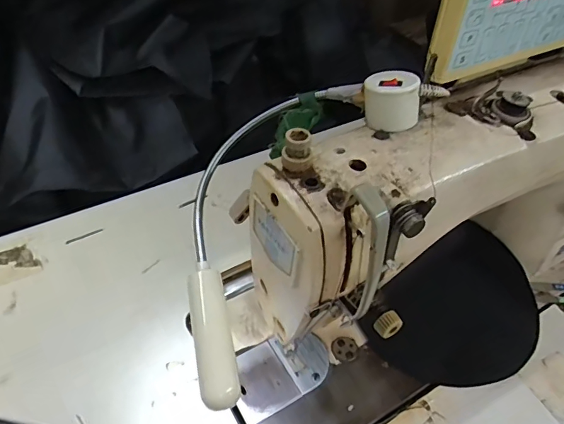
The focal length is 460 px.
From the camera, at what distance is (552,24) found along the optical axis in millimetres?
389

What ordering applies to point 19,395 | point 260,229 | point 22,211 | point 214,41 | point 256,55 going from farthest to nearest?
point 256,55 > point 214,41 > point 22,211 > point 19,395 > point 260,229

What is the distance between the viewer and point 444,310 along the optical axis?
1.727 ft

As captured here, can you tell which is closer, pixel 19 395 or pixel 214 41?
pixel 19 395

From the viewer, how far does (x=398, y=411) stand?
410 millimetres

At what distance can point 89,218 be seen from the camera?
0.572 m

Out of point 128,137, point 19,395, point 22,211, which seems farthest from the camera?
point 128,137

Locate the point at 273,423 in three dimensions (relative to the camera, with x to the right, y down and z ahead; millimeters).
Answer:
(-7, 181, 402)

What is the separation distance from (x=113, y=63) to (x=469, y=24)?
51.2cm

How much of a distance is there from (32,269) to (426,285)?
435 millimetres

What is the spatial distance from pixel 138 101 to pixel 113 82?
4.6cm

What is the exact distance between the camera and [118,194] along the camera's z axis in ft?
2.030

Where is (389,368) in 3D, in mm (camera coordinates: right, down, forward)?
(102, 148, 440)

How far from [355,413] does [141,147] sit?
440mm

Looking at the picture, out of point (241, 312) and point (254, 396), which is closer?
point (254, 396)

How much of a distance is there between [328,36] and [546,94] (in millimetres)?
726

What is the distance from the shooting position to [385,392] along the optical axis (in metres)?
0.425

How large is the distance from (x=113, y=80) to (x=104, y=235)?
0.763 feet

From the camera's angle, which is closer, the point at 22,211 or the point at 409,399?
the point at 409,399

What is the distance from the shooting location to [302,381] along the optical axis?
43.0 centimetres

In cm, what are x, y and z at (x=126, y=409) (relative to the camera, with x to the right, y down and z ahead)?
(-13.3, 16.8, 40.3)

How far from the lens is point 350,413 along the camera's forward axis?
41.0cm

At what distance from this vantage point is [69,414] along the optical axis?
39.5 cm
